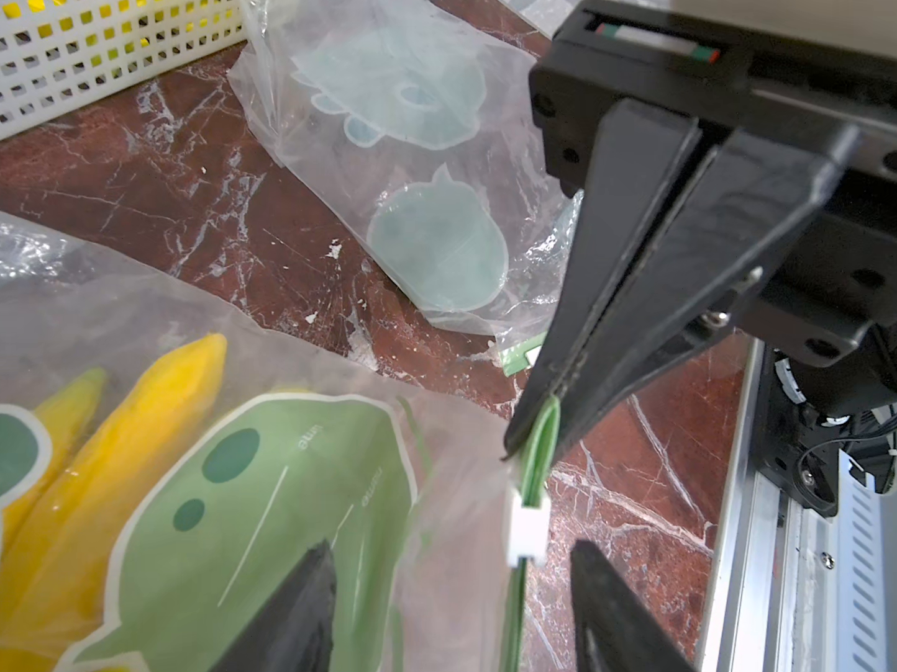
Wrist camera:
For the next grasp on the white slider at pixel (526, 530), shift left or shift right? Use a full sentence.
Relative to the gripper, the white slider at pixel (526, 530) is on the right.
